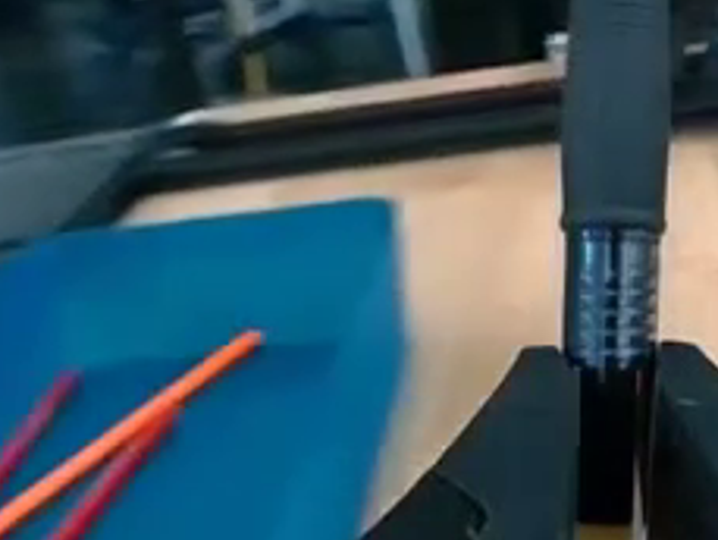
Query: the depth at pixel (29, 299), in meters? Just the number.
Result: 0.496
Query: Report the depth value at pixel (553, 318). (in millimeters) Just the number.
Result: 463
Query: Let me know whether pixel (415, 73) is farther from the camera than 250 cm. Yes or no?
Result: no
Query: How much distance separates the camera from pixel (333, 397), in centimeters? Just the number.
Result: 32.8
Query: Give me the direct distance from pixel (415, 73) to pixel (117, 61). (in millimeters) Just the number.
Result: 2876
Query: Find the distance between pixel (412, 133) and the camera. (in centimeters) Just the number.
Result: 68.2
